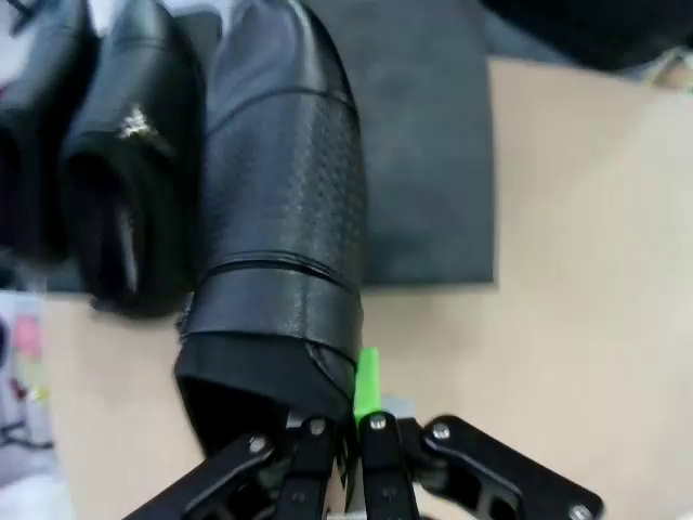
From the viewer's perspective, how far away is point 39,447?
1.18 meters

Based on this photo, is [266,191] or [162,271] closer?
[266,191]

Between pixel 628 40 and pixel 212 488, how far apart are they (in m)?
0.57

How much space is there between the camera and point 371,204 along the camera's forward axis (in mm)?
300

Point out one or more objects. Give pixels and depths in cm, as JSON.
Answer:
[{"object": "matte black stand", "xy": [432, 163], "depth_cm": 29.4}]

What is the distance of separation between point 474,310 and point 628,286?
189 millimetres

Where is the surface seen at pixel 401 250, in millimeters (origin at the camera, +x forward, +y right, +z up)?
(304, 41, 12)

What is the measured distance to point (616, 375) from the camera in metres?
0.35

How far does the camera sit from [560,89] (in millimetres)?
377

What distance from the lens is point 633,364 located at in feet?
1.14

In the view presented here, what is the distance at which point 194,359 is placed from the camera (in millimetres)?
114

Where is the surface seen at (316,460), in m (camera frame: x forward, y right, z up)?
(0.092, -0.008, -0.049)

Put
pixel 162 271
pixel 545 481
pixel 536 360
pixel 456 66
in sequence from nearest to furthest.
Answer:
pixel 545 481
pixel 162 271
pixel 456 66
pixel 536 360

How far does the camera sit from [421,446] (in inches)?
3.91

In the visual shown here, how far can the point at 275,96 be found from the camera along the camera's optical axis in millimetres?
147

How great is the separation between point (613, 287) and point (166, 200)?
427mm

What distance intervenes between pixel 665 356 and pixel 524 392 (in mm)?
198

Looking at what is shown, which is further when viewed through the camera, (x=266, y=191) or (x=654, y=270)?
(x=654, y=270)
